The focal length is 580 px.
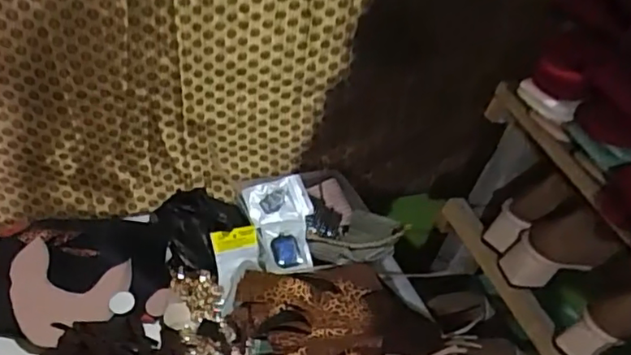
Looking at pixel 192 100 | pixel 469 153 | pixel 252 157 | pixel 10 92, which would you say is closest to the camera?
pixel 10 92

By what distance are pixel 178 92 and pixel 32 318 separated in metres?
0.404

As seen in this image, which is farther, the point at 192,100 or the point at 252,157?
the point at 252,157

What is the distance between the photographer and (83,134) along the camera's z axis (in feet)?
2.880

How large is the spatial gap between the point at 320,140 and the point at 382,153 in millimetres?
154

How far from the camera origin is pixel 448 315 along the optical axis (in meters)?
0.959

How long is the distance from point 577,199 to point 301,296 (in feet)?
1.221

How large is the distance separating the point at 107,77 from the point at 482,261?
61.0 centimetres

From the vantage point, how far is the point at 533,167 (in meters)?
0.918

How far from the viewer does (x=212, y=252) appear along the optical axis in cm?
80.5

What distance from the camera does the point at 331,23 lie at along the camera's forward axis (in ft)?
2.953

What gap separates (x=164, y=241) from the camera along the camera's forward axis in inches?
32.19

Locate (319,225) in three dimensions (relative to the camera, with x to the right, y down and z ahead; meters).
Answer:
(0.001, 0.077, 0.927)

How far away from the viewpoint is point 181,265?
31.84 inches

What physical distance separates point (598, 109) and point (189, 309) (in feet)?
1.728

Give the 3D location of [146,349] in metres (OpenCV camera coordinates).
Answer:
(-0.225, 0.230, 0.726)

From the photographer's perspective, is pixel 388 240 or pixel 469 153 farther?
pixel 469 153

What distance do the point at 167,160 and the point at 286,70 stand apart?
0.250 m

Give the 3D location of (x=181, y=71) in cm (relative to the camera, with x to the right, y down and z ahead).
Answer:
(-20.5, -16.1, 86.1)

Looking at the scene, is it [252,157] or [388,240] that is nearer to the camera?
[388,240]

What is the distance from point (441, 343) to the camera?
84.4cm

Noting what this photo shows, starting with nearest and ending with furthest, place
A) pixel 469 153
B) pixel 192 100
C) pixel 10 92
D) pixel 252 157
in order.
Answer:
pixel 10 92 < pixel 192 100 < pixel 252 157 < pixel 469 153

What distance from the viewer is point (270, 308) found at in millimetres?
767
